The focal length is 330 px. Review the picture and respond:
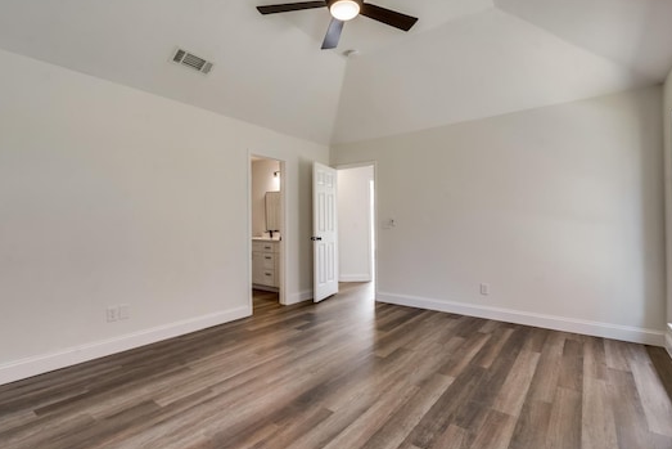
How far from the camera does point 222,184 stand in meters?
3.89

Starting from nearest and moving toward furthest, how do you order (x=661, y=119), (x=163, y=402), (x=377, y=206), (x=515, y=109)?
(x=163, y=402)
(x=661, y=119)
(x=515, y=109)
(x=377, y=206)

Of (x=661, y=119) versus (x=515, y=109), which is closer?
(x=661, y=119)

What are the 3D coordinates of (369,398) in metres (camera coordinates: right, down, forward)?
(0.23, 1.16, 2.19)

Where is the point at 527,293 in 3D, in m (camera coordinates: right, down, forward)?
(2.19, 0.79, 3.73)

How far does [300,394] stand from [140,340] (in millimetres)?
1867

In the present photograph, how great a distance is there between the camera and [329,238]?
517cm

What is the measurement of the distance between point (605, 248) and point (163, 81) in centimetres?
469

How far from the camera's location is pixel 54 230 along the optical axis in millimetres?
2687

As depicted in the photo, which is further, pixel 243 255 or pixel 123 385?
pixel 243 255

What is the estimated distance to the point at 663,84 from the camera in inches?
118

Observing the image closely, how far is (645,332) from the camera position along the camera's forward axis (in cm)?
310

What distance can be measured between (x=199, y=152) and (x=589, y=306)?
4.47 m

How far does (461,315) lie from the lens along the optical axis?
4094mm

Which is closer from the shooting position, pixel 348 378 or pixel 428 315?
pixel 348 378

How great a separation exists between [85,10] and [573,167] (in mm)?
4589

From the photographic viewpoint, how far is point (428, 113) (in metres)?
4.21

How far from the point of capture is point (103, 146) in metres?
2.95

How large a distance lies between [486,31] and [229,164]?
303cm

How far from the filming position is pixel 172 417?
6.55ft

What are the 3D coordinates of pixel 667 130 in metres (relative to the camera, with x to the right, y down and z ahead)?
(2.93, -0.83, 2.89)

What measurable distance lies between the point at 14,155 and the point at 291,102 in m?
2.68

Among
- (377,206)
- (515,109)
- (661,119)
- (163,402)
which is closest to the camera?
(163,402)
